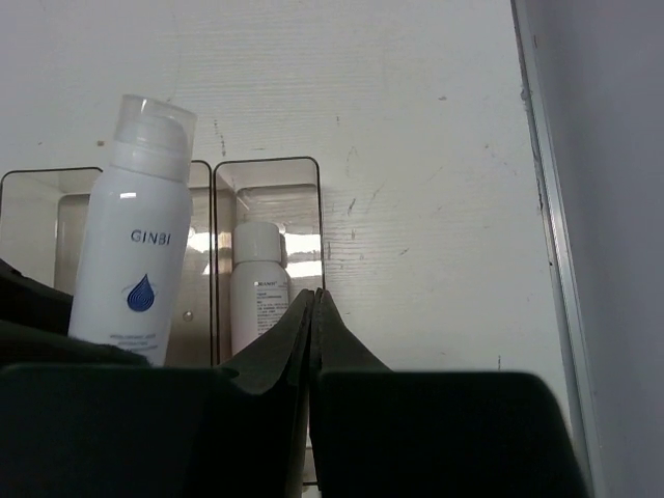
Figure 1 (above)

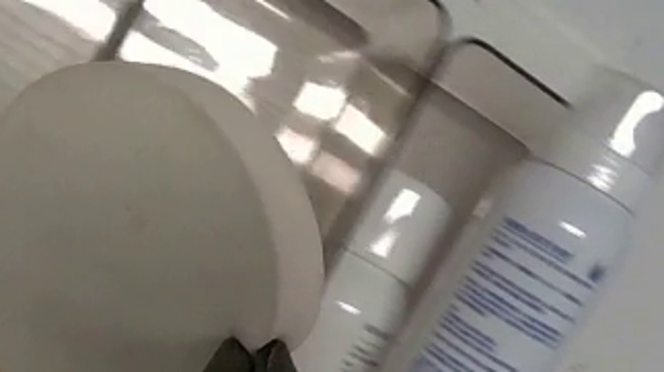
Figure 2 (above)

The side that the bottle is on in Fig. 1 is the left.
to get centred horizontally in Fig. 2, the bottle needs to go left.
